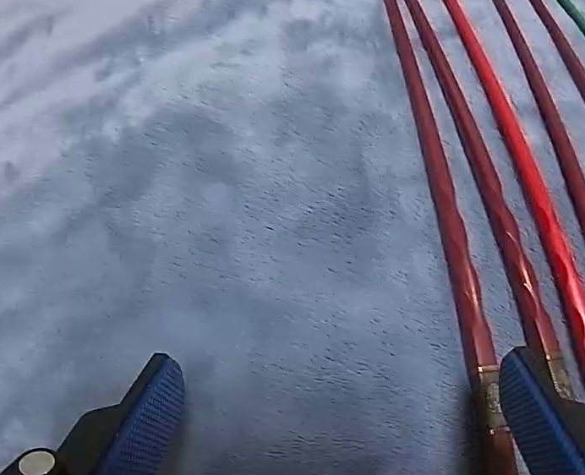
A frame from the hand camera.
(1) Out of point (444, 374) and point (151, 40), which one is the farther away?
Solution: point (151, 40)
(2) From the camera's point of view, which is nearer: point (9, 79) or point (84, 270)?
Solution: point (84, 270)
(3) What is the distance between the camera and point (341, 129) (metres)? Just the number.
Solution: 0.178
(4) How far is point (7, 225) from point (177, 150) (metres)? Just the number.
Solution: 0.066
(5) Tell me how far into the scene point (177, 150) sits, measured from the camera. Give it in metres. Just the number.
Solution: 0.173
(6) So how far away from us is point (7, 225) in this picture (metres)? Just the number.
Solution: 0.160
